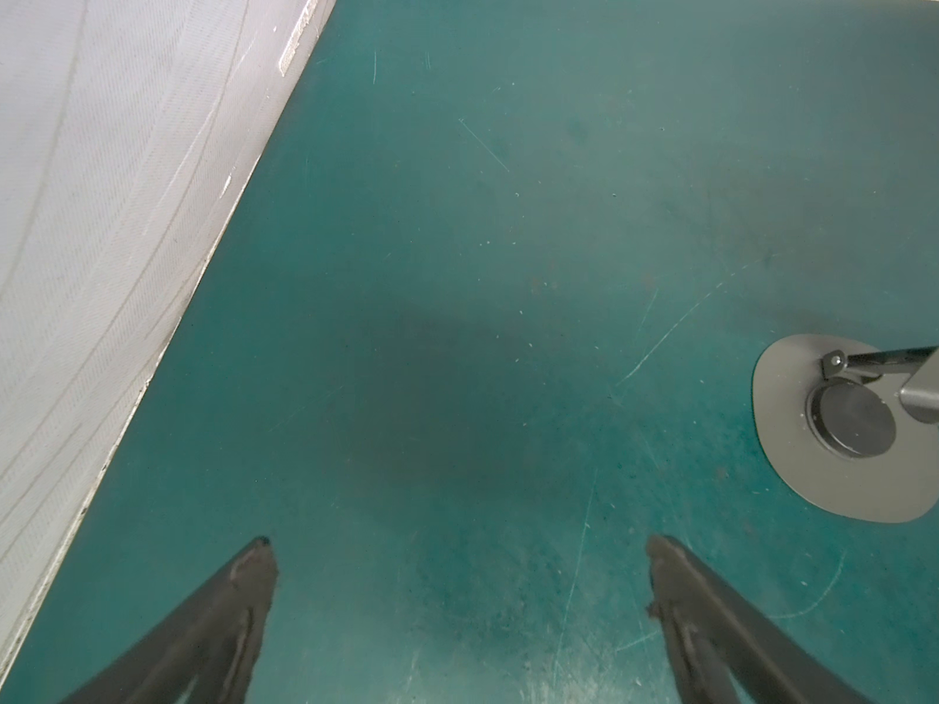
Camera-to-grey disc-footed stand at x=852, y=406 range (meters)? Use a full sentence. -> The z-distance from the camera to the grey disc-footed stand at x=852, y=406 is 0.189 m.
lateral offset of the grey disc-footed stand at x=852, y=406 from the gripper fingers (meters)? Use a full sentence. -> With respect to the gripper tips, the lateral displacement of the grey disc-footed stand at x=852, y=406 is 0.189 m to the right.
